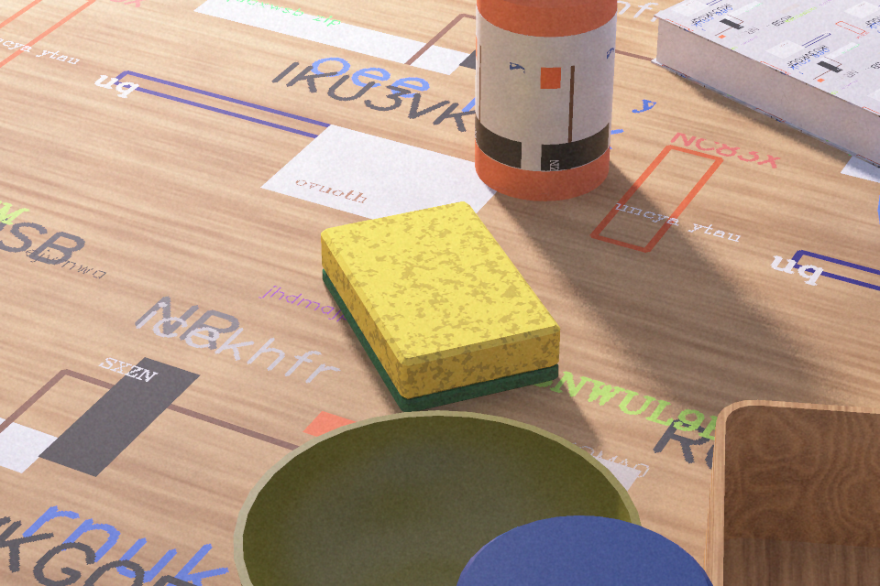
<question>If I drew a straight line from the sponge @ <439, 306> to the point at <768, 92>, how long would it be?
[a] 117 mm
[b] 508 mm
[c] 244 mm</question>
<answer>c</answer>
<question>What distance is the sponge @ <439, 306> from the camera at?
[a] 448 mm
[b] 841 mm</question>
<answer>b</answer>
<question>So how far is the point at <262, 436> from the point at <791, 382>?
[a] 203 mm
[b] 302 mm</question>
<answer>a</answer>
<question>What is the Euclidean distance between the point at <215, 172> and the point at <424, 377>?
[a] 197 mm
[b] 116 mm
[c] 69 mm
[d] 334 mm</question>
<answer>a</answer>
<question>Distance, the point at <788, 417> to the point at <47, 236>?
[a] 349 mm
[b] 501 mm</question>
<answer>a</answer>
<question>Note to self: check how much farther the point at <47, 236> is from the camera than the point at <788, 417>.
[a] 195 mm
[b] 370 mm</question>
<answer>a</answer>
